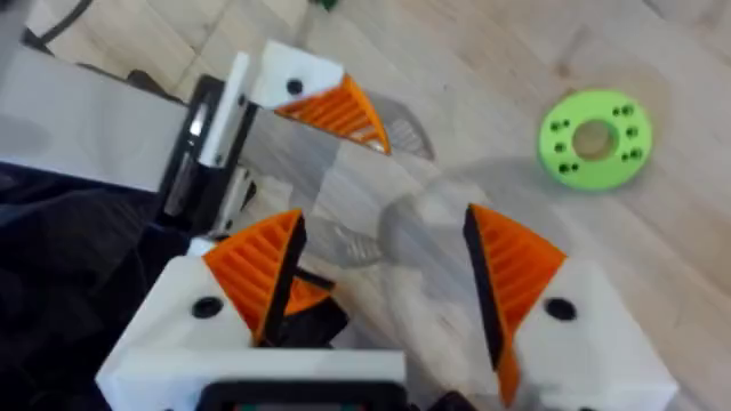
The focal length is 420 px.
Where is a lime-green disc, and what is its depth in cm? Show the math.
Pixel: (602, 106)
Opposite edges: (595, 90), (595, 190)
Size in pixels = 190 − 90 = 100 px
Real size ≈ 8.6 cm
Distance from the camera = focal length × real size ÷ size in pixels = 420 × 8.6 ÷ 100 = 36.1 cm
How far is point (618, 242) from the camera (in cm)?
38.4
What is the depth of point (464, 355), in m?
0.428
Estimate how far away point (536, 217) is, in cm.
39.9
